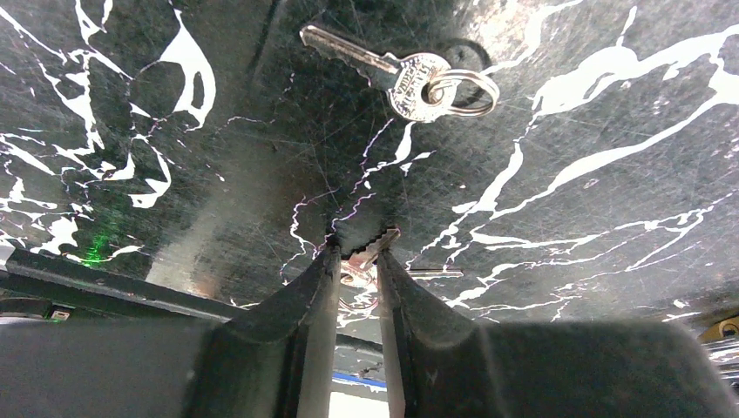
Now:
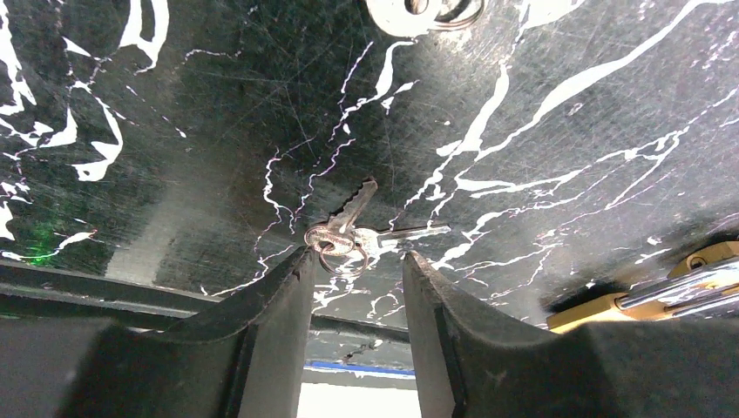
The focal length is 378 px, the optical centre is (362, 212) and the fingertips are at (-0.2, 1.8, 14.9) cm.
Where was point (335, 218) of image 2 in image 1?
[357, 255]
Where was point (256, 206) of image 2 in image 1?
[283, 239]
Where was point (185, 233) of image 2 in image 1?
[219, 255]
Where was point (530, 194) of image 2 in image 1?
[546, 251]
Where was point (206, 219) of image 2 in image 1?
[238, 245]
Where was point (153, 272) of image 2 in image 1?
[189, 282]
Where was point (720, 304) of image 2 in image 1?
out of view
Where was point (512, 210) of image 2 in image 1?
[528, 263]
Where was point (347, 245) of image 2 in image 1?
[365, 279]
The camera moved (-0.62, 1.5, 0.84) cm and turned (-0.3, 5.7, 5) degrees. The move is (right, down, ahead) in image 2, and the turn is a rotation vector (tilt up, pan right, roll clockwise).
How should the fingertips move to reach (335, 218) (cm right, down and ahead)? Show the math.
Match in image 1: (357, 255)
Lens distortion: small
Corrected for the turn = (357, 255) rotated by (0.3, -5.7, -5) degrees = (323, 255)
Parallax in y = 255 - 218 = 37 px
Pixels from centre = 255 - 212 = 43 px
Depth = (focal length × move down - pixels from centre × move ahead) / parallax = (378 × 1.5 - 43 × 0.84) / 37 = (567 - 36.12) / 37 = 530.88 / 37 = 14.3 cm
Right of the camera = (x - centre x) × depth / focal length = (335 - 362) × 14.3 / 378 = -1.0 cm
Down from the camera = (y - centre y) × depth / focal length = (218 - 212) × 14.3 / 378 = 0.2 cm
From the fingertips = (right, down, depth) - fingertips = (-1.0, 0.2, 14.3) - (-0.2, 1.8, 14.9) = (-0.8, -1.6, -0.6) cm
Would closing now pinch that exact spot? maybe
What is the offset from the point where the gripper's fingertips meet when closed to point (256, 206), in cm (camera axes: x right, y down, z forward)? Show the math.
Match in image 1: (283, 239)
Lens distortion: small
Corrected for the turn = (283, 239) rotated by (0.3, -5.7, -5) degrees = (246, 246)
Parallax in y = 246 - 206 = 40 px
Pixels from centre = 246 - 212 = 34 px
Depth = (focal length × move down - pixels from centre × move ahead) / parallax = (378 × 1.5 - 34 × 0.84) / 40 = (567 - 28.56) / 40 = 538.44 / 40 = 13.5 cm
Right of the camera = (x - centre x) × depth / focal length = (256 - 362) × 13.5 / 378 = -3.8 cm
Down from the camera = (y - centre y) × depth / focal length = (206 - 212) × 13.5 / 378 = -0.2 cm
From the fingertips = (right, down, depth) - fingertips = (-3.8, -0.2, 13.5) - (-0.2, 1.8, 14.9) = (-3.6, -2.0, -1.4) cm
Would closing now pinch that exact spot? no
